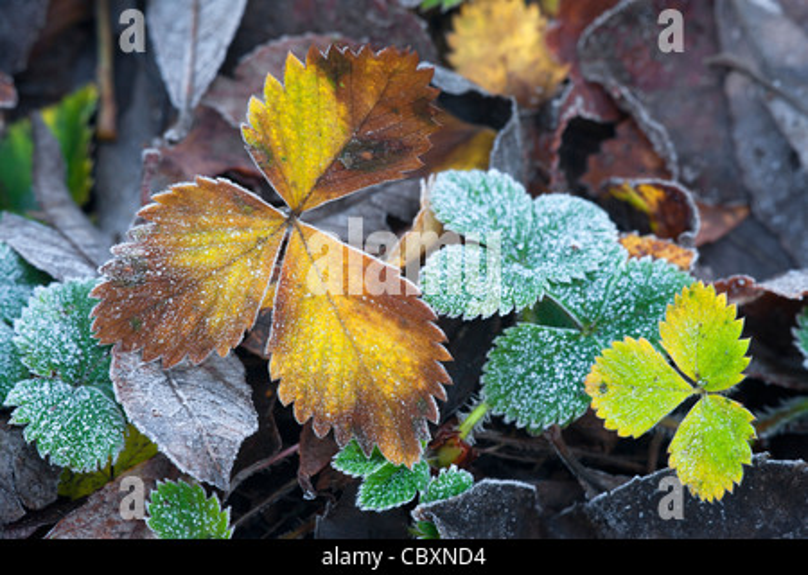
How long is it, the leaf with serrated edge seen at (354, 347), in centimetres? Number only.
4
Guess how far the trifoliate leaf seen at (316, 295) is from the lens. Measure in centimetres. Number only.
16
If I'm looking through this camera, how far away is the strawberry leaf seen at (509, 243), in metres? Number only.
0.17
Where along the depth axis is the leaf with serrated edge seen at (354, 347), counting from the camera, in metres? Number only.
0.16
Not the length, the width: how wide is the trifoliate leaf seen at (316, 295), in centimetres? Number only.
5
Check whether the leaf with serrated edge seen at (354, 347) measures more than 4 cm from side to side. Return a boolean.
false
